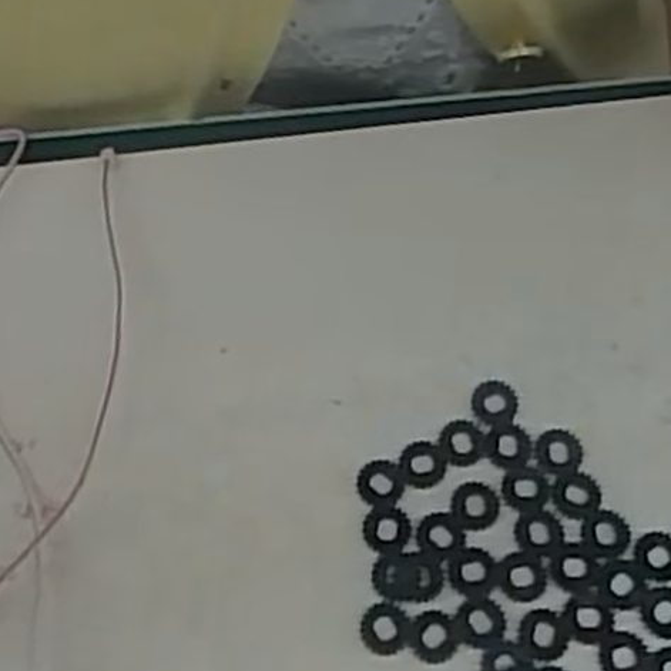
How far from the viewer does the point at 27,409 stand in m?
0.252

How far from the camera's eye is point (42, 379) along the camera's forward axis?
10.02 inches

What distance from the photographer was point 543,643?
22.8 cm

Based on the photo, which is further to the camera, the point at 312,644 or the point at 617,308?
the point at 617,308

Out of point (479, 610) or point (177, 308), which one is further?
point (177, 308)

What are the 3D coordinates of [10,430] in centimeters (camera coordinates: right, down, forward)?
(-7.3, 2.1, 25.1)

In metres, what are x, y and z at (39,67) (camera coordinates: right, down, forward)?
(-0.075, -0.067, 0.276)

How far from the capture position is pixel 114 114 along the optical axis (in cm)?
29.0

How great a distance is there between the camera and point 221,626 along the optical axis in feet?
0.761

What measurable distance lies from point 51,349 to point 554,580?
0.125 metres

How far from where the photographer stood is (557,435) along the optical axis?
0.245 metres

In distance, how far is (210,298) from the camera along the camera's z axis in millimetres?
264

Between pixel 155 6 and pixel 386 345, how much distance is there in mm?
100

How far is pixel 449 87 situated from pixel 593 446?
120mm

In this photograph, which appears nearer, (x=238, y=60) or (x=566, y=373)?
(x=566, y=373)

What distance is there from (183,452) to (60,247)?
0.062 metres

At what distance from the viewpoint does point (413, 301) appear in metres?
0.259

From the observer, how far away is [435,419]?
248 mm

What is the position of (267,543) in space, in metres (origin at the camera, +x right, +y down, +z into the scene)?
(-0.015, 0.045, 0.239)

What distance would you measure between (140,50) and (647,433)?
15.4cm

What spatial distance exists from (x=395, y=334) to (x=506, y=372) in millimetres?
27
